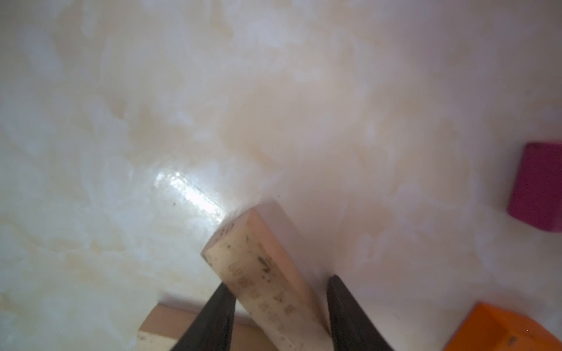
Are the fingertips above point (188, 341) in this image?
yes

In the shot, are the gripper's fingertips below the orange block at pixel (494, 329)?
no

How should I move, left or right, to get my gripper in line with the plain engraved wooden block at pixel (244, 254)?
left

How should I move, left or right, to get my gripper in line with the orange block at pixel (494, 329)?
right

